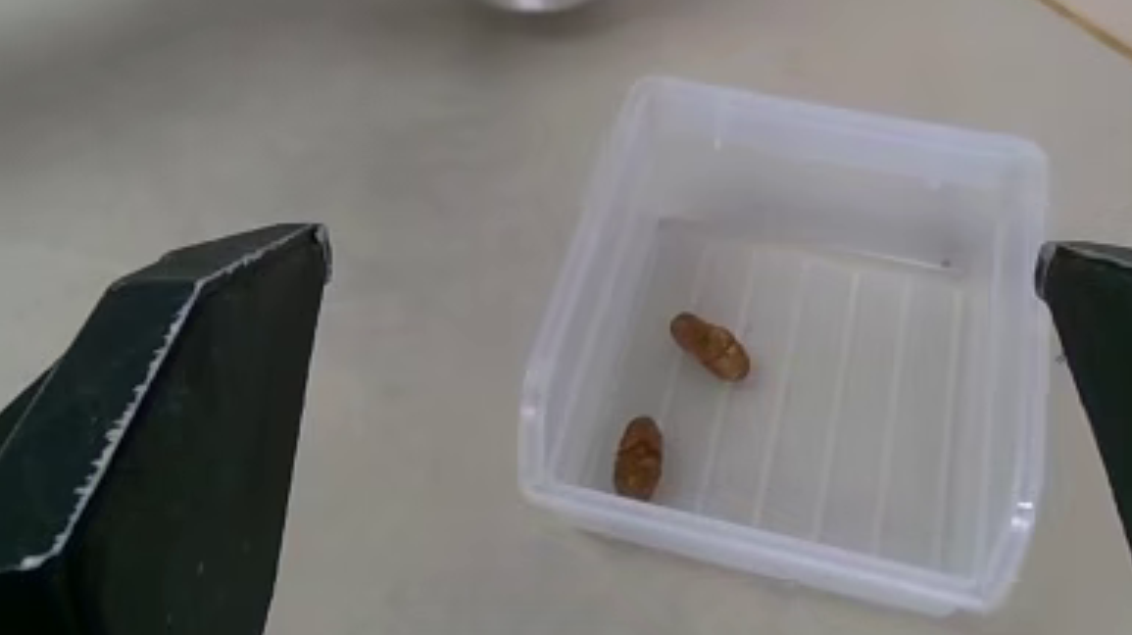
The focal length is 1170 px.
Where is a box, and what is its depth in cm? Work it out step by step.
Position in the image: (801, 351)
Endpoints: (758, 573), (837, 109)
Size in the image = √((837 − 758)² + (573 − 109)²) = 471 px
Real size ≈ 10.9 cm
Distance = focal length × real size / size in the image = 1170 × 10.9 / 471 = 27.1 cm
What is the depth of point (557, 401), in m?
0.258
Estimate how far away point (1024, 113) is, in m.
0.331
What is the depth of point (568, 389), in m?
0.264
